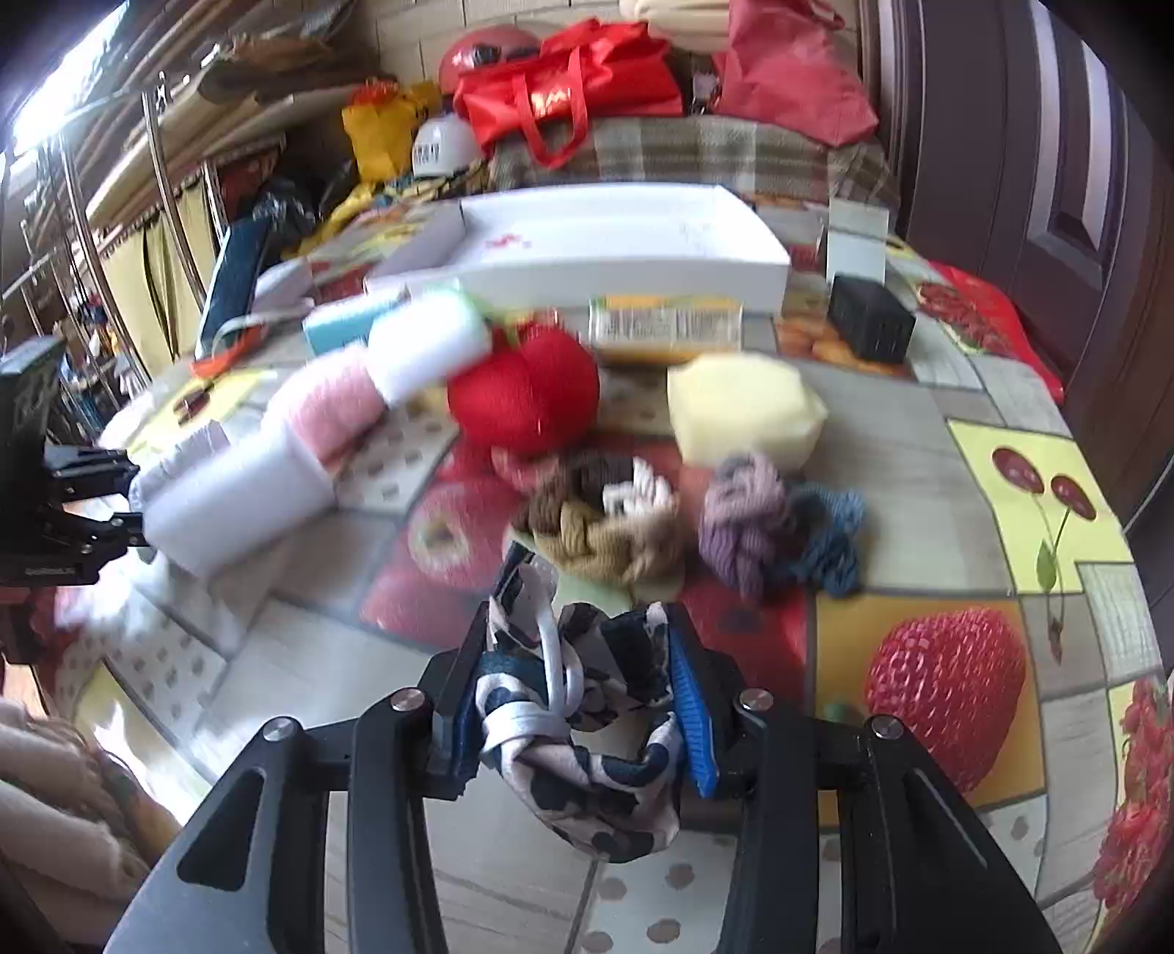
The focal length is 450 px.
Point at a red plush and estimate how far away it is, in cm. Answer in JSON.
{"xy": [524, 390], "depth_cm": 17.0}
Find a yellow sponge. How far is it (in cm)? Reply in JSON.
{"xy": [740, 411], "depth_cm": 15.6}
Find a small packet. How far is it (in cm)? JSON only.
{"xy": [664, 326], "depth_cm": 19.1}
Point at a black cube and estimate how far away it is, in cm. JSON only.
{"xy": [869, 318], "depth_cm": 21.8}
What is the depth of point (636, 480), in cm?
15.8
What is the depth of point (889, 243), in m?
0.392
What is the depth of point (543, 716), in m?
0.075
